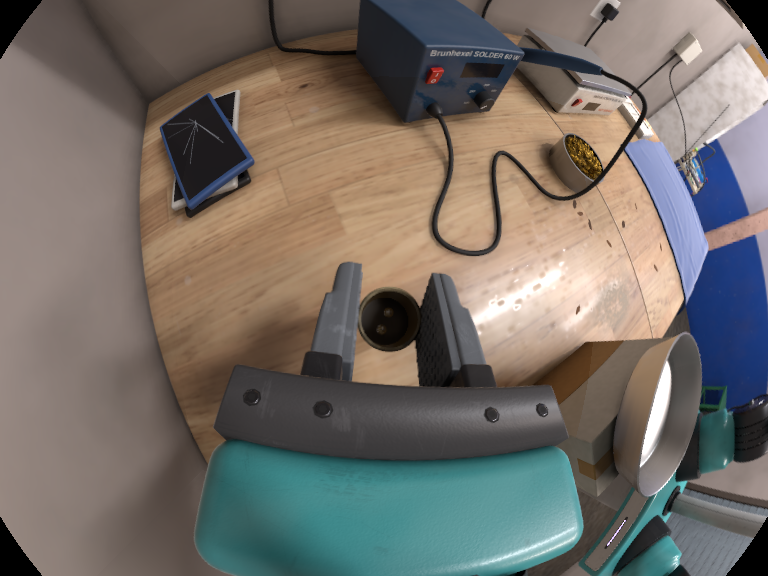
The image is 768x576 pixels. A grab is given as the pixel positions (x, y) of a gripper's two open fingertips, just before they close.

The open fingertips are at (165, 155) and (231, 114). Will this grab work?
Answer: Yes

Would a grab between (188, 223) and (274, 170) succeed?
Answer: No

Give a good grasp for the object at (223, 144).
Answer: [[170, 178], [244, 126]]

